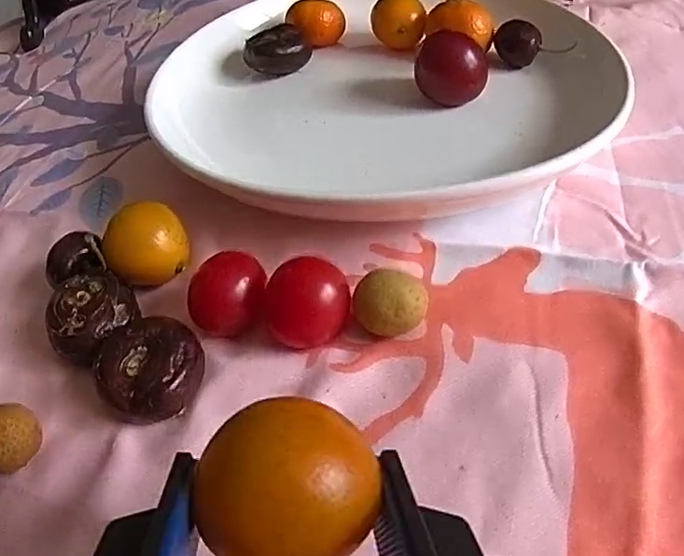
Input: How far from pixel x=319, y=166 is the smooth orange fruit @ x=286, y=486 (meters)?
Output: Somewhere around 0.191 m.
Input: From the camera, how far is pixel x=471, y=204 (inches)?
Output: Approximately 8.4 in.
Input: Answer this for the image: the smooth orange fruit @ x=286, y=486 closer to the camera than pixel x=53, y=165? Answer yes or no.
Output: Yes
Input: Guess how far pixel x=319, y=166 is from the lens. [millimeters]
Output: Looks like 265 mm.
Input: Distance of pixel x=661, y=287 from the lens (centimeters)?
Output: Looks like 20.1 cm.
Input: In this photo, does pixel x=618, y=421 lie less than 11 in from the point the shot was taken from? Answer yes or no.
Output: Yes
